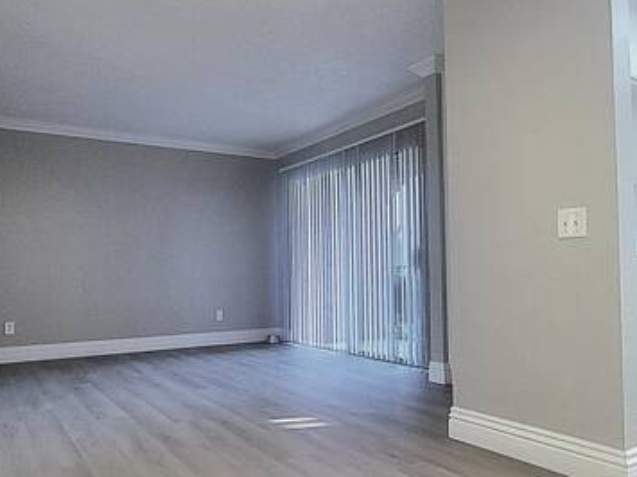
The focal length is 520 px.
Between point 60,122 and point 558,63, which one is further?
point 60,122

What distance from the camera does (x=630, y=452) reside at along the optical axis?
188 centimetres

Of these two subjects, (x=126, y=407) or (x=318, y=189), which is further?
(x=318, y=189)

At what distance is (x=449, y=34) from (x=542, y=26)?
543 millimetres

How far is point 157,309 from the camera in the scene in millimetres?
5913

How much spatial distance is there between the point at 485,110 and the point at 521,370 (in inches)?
46.3

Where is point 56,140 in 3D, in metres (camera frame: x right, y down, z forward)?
(-2.78, -1.02, 5.51)

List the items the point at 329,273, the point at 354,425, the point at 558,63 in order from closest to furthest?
the point at 558,63 < the point at 354,425 < the point at 329,273

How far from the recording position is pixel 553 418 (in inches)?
82.5

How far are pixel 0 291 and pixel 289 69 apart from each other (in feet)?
11.8

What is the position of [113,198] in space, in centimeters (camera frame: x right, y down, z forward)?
(-228, -43, 575)

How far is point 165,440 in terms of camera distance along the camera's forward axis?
2520 millimetres

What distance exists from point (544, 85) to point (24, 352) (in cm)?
520

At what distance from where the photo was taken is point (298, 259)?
20.6 feet

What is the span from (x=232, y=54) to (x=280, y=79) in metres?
0.63

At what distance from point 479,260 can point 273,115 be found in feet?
11.2

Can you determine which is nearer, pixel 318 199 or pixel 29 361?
pixel 29 361

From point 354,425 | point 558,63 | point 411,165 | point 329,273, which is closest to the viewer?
point 558,63

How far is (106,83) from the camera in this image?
4.34 metres

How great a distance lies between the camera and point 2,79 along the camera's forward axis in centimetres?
422

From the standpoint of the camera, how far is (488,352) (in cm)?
237

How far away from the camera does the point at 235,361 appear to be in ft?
16.5

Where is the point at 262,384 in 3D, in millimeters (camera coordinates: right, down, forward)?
(-434, 1132, 3921)
